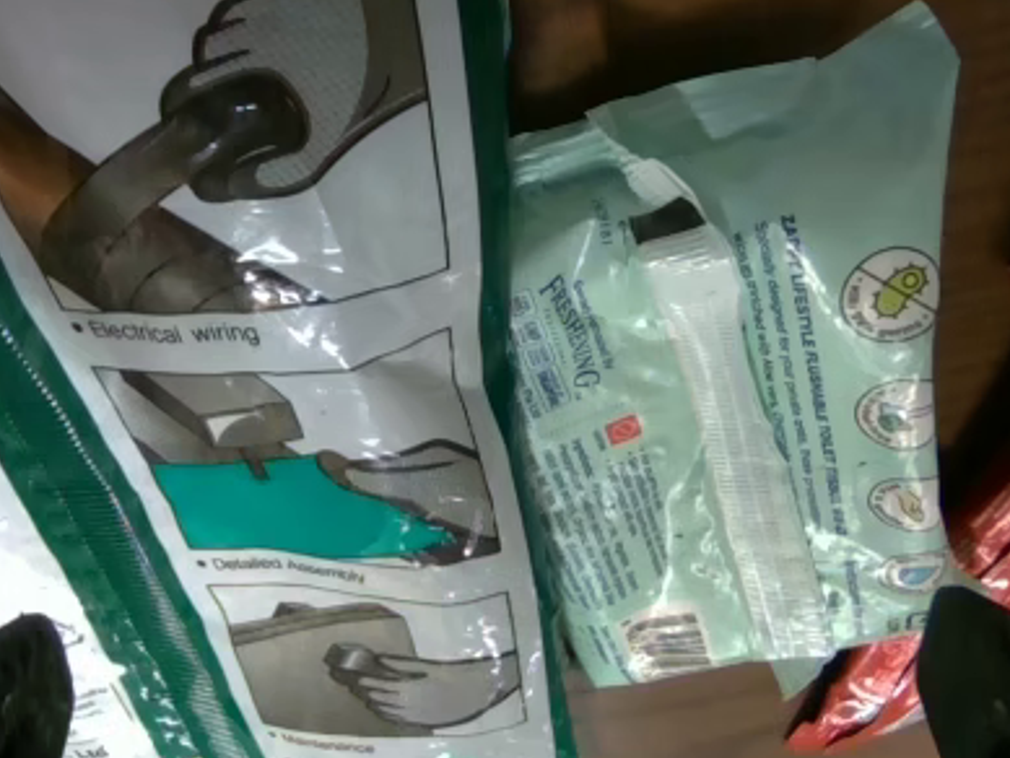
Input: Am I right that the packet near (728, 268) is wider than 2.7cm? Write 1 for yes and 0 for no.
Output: 1
